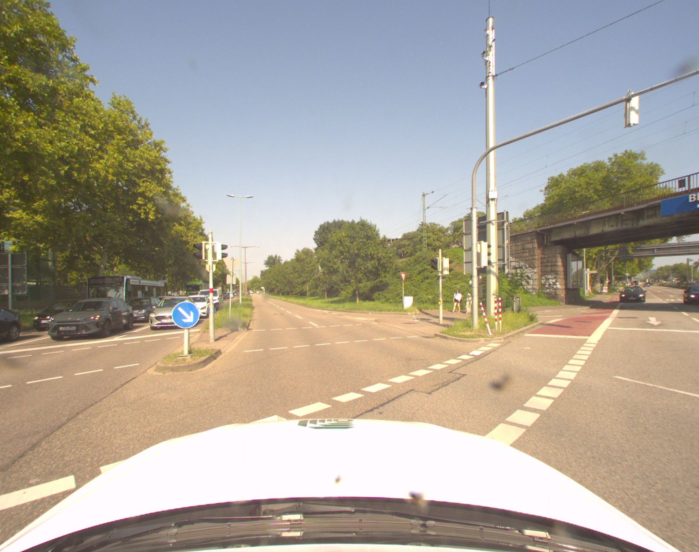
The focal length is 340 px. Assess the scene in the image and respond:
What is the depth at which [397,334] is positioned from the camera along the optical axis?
41.0 feet

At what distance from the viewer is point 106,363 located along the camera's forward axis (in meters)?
7.37

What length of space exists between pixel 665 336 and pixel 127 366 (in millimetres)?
15065

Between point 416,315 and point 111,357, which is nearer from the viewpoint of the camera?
point 111,357

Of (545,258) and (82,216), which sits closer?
(82,216)

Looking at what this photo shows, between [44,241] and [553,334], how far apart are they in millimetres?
32534

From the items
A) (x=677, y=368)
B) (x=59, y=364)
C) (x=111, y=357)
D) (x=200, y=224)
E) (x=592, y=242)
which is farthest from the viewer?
(x=200, y=224)

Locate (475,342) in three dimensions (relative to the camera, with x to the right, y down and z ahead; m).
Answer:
(3.61, 1.94, 10.17)

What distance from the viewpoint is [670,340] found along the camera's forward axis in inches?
404

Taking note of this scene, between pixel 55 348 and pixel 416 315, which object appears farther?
pixel 416 315

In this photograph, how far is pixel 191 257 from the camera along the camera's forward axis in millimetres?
41739

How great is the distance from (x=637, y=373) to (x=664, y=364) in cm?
128

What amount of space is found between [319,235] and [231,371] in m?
60.5

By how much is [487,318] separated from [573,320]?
686 centimetres

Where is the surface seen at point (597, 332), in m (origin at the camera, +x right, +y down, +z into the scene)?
(8.45, 1.93, 12.38)

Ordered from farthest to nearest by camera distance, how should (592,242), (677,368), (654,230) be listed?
(592,242), (654,230), (677,368)

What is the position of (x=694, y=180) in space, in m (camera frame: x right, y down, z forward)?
(18.38, -4.99, 20.12)

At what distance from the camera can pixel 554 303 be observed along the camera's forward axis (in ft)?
89.8

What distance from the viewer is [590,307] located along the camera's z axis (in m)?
25.8

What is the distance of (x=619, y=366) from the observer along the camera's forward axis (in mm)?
7056

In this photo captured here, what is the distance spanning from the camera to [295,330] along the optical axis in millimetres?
13561

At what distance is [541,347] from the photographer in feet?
30.3

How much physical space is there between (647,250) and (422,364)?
216 ft
